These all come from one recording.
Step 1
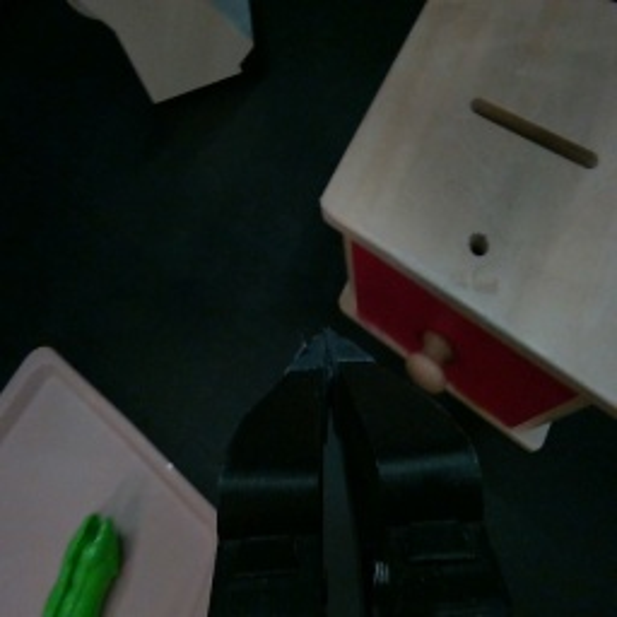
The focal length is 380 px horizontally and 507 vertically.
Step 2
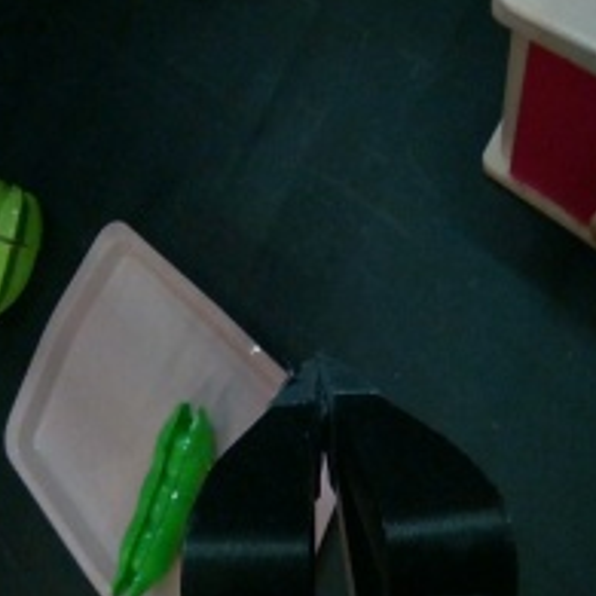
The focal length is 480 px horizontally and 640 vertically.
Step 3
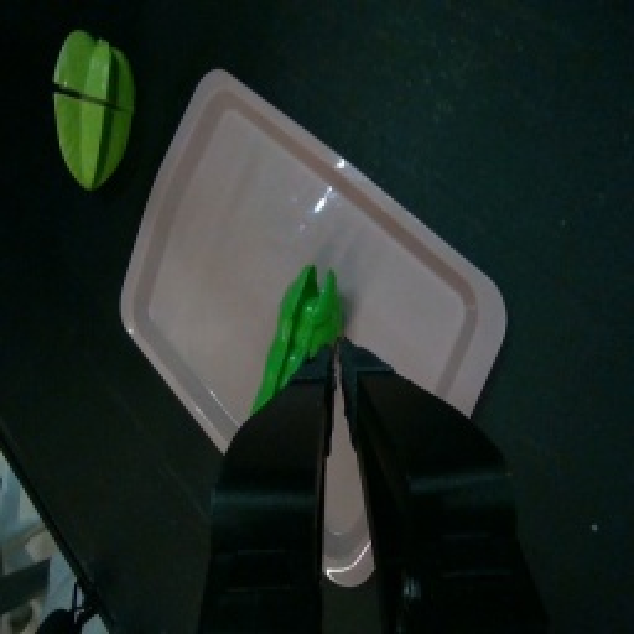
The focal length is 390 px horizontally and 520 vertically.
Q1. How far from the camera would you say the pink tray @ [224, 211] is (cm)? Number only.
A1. 25.9

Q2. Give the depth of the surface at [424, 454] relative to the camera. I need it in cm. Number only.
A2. 7.7

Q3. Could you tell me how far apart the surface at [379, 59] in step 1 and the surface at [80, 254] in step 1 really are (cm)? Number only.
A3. 30.4

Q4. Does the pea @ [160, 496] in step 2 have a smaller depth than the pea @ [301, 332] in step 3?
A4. nope

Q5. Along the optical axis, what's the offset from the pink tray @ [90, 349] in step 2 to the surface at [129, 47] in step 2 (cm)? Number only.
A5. 5.9

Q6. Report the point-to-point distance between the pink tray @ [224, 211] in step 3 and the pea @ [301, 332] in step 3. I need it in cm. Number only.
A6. 9.5

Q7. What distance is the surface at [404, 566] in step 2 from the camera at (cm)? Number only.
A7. 7.0

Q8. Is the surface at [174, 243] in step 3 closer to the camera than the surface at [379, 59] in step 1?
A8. yep

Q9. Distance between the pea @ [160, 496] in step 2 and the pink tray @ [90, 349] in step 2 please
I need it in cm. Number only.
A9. 11.4

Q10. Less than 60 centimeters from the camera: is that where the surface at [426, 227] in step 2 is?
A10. yep

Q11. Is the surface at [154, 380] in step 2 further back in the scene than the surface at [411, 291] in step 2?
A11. yep

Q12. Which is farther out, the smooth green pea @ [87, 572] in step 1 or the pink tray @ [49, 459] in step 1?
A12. pink tray

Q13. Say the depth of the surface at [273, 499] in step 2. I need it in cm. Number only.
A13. 7.7

